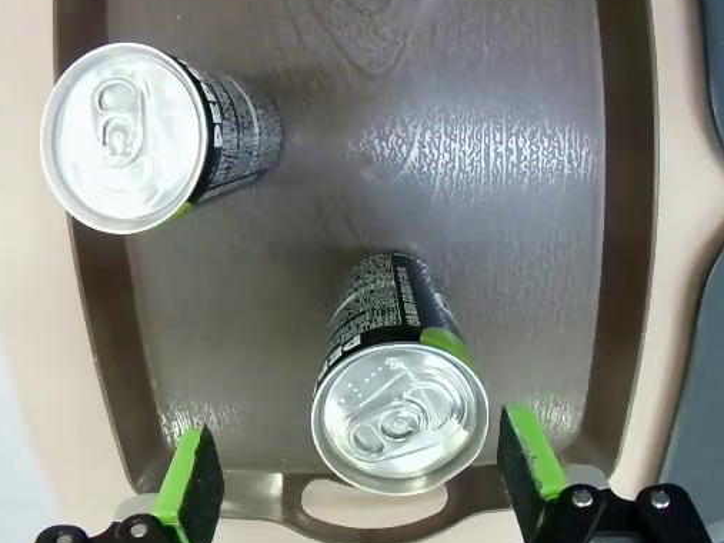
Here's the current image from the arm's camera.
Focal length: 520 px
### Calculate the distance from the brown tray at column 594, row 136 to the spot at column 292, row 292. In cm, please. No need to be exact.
17

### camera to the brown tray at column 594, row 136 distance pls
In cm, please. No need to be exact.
24

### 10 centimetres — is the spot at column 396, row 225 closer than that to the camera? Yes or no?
No

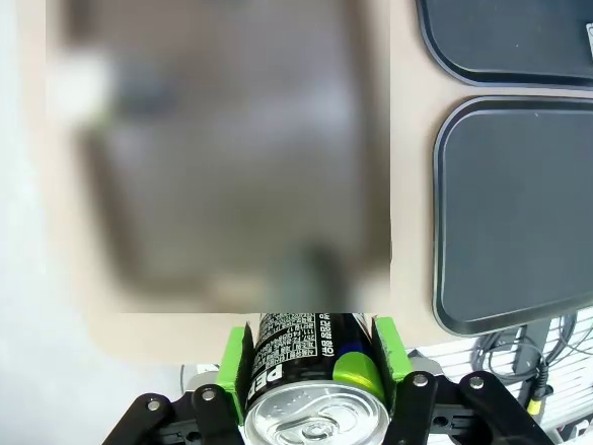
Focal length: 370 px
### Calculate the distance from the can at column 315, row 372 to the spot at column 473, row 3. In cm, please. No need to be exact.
35

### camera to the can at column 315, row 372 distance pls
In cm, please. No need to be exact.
10

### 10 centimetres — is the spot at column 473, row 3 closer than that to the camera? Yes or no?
No

